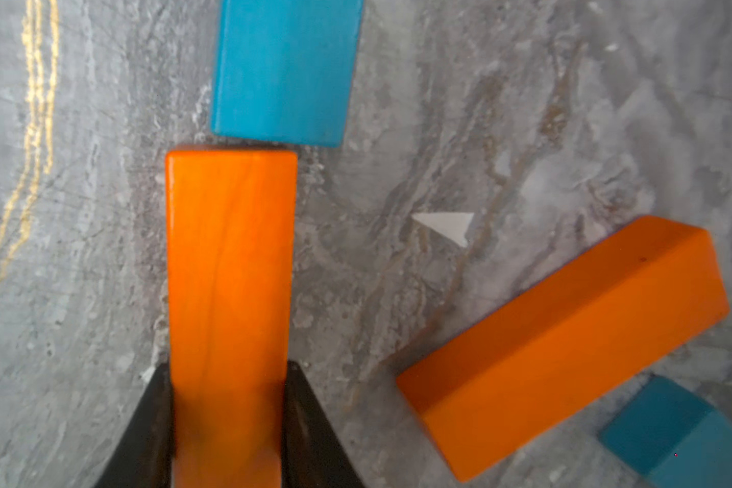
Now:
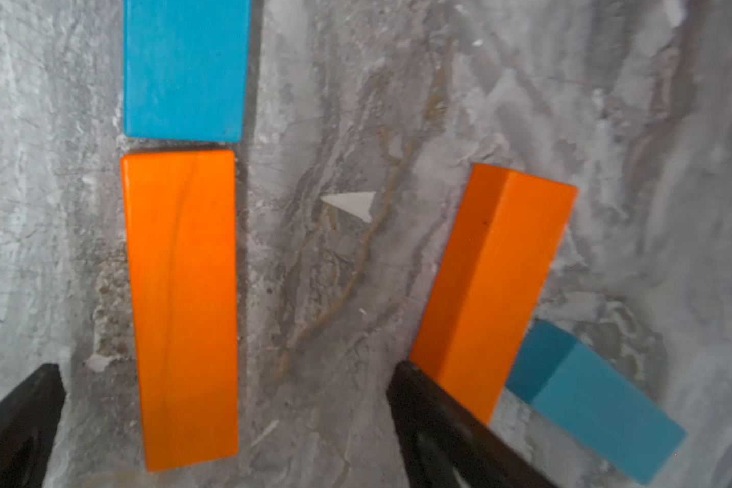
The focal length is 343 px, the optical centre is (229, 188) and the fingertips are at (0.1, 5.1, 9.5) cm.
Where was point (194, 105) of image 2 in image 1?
[293, 103]
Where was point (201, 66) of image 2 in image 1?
[305, 58]
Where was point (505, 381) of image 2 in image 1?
[601, 439]
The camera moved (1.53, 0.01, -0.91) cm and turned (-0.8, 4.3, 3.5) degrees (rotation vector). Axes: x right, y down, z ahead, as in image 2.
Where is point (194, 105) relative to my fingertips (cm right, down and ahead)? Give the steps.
In image 1: (293, 103)
Lens distortion: small
Without the rotation = (293, 103) rotated by (0.8, -4.3, -3.5) degrees = (261, 96)
Shift in x = 261 − 194 = 67 px
Pixels from centre = 261 − 229 = 32 px
Depth = (focal length × move right − pixels from centre × move ahead) ÷ shift = (343 × 1.53 − 32 × (-0.91)) ÷ 67 = (524.79 − (-29.12)) ÷ 67 = 553.91 ÷ 67 = 8.3 cm
Right of the camera = (x − centre x) × depth ÷ focal length = (194 − 229) × 8.3 ÷ 343 = -0.8 cm
Down from the camera = (y − centre y) × depth ÷ focal length = (105 − 188) × 8.3 ÷ 343 = -2.0 cm
From the fingertips = (right, down, depth) − fingertips = (-0.8, -2.0, 8.3) − (0.1, 5.1, 9.5) = (-0.9, -7.1, -1.2) cm
Between the fingers? no
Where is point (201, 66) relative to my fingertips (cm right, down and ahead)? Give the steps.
In image 1: (305, 58)
Lens distortion: small
Without the rotation = (305, 58) rotated by (0.8, -4.3, -3.5) degrees = (271, 51)
Shift in x = 271 − 201 = 70 px
Pixels from centre = 271 − 229 = 42 px
Depth = (focal length × move right − pixels from centre × move ahead) ÷ shift = (343 × 1.53 − 42 × (-0.91)) ÷ 70 = (524.79 − (-38.22)) ÷ 70 = 563.01 ÷ 70 = 8.0 cm
Right of the camera ≈ -0.6 cm
Down from the camera ≈ -2.7 cm
From the fingertips = (right, down, depth) − fingertips = (-0.6, -2.7, 8.0) − (0.1, 5.1, 9.5) = (-0.7, -7.8, -1.5) cm
Between the fingers? no
